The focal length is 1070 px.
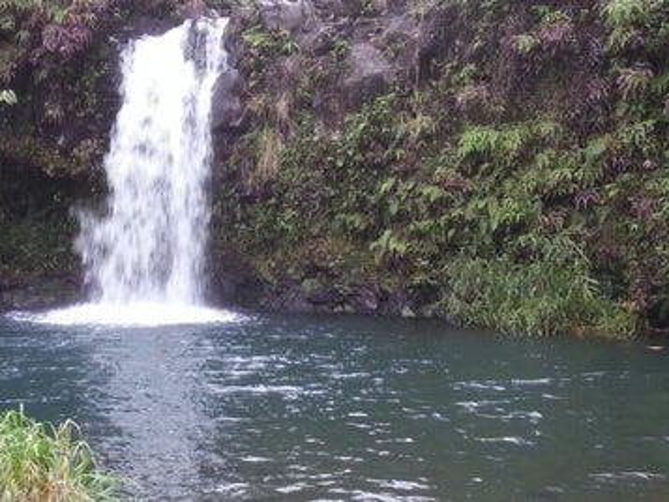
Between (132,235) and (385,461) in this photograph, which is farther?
(132,235)

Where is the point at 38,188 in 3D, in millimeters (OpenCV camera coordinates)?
(-5710, -1216, 20305)

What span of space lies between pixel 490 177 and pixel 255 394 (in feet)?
24.6

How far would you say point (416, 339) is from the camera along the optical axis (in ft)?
48.9

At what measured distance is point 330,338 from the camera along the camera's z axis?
15.1 meters

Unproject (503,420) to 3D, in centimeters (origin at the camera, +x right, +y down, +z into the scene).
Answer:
(151, 153, 989)

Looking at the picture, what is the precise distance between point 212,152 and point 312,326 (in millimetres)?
4736

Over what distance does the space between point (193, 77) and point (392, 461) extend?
1282 cm

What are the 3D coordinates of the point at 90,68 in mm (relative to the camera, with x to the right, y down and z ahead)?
(-4558, -3433, 19800)

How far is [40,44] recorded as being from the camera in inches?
767

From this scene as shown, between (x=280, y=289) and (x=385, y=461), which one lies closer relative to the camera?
(x=385, y=461)

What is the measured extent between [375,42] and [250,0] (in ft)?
9.41

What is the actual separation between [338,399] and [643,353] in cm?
478

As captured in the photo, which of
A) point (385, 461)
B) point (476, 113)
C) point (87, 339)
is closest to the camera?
point (385, 461)

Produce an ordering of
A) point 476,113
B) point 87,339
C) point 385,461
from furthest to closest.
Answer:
1. point 476,113
2. point 87,339
3. point 385,461

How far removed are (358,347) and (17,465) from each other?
8581 millimetres

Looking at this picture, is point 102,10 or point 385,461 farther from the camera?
point 102,10

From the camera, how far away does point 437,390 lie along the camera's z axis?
1129 cm

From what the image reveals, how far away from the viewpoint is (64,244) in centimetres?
2007

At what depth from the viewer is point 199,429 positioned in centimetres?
941

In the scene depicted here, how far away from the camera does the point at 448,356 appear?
13459 mm

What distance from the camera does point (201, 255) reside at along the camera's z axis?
19.3 m

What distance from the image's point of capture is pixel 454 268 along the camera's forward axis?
1692 cm
